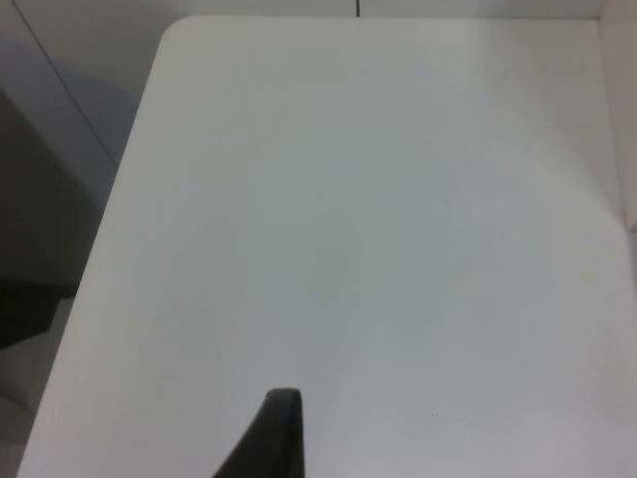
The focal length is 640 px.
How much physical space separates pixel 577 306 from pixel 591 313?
0.012 m

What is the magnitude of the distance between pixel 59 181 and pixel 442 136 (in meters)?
0.682

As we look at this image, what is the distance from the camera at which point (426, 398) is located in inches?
18.91

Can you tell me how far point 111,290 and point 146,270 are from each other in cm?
3.3

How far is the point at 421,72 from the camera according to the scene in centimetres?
65.5

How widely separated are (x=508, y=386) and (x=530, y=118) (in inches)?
10.50

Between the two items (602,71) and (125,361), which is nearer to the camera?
(125,361)

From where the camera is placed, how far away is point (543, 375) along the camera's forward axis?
1.582ft

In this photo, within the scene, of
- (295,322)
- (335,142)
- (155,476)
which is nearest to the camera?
(155,476)

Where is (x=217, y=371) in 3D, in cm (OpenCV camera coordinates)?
(-8.0, 10.5, 50.4)

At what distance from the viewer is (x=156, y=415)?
0.490m

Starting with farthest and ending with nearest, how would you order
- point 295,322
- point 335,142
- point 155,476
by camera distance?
1. point 335,142
2. point 295,322
3. point 155,476

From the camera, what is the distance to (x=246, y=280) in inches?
21.48

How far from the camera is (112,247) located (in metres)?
0.574

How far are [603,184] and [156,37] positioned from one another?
518 millimetres

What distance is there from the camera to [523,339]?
0.499m

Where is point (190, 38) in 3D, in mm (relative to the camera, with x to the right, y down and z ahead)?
(-140, -219, 709)

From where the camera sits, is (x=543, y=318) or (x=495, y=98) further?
(x=495, y=98)

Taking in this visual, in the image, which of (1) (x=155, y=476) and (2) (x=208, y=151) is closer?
(1) (x=155, y=476)

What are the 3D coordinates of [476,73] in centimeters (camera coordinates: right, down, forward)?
(15.8, -16.6, 64.8)

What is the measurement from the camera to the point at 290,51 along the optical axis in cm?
68.6

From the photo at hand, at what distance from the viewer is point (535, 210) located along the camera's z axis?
0.559 m

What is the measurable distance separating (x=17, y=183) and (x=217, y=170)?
58.5 cm
